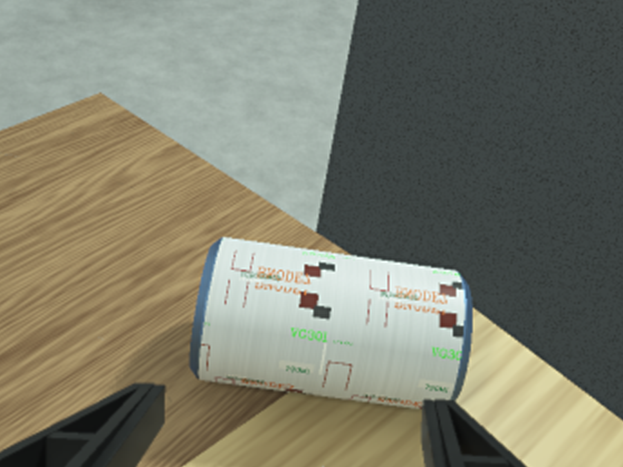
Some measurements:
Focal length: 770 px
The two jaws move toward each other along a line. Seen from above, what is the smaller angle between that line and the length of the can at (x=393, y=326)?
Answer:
1 deg
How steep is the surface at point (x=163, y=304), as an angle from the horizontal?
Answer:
0 deg
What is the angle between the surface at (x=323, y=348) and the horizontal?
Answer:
62 deg
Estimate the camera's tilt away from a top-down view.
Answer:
49 deg
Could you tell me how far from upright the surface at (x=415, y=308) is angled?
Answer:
68 deg
